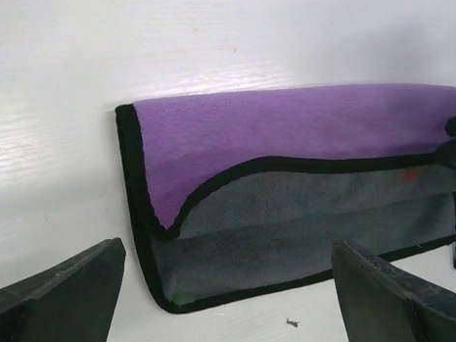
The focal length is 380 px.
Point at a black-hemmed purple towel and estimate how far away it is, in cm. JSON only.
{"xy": [247, 182], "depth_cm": 24.5}
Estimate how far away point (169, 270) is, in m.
0.232
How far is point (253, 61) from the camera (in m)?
0.258
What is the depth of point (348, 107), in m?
0.287
